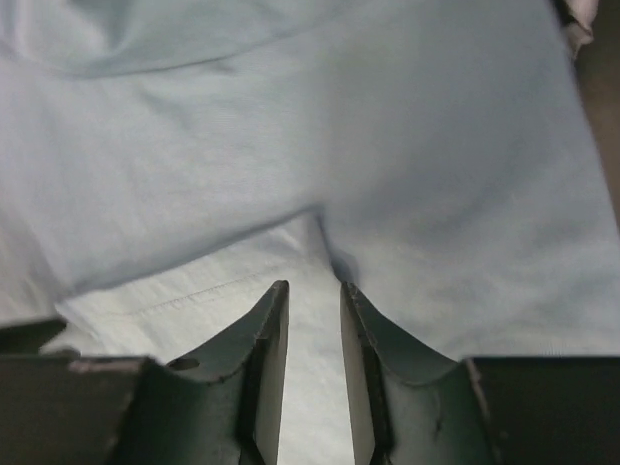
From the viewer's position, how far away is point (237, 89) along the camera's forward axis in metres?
0.161

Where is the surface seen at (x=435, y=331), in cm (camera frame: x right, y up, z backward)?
(5.7, -4.5, -17.5)

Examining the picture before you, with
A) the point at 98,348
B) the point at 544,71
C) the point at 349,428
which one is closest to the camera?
the point at 544,71

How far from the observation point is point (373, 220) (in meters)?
0.165

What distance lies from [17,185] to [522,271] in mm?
274

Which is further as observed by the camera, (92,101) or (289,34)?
(92,101)

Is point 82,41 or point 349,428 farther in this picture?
point 349,428

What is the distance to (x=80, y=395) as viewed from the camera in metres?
0.032

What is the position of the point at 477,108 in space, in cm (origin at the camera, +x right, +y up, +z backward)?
(5.8, 4.3, -13.4)

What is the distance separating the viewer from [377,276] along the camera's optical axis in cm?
17.4

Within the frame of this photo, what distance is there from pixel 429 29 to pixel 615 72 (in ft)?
0.193

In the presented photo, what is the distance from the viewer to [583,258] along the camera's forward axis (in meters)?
0.142

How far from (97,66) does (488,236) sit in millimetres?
186

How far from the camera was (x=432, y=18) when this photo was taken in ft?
0.416

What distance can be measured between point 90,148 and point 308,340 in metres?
0.150

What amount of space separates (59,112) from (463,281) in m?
0.212

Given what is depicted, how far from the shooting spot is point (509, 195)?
0.467 feet

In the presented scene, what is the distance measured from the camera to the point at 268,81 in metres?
0.155

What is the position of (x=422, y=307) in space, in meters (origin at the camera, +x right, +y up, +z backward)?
(0.050, -0.033, -0.173)

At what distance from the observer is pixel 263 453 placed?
80 millimetres

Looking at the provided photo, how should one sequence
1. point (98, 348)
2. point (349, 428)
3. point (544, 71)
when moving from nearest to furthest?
point (544, 71)
point (349, 428)
point (98, 348)

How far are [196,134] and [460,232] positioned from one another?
122 mm

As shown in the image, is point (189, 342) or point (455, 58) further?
point (189, 342)
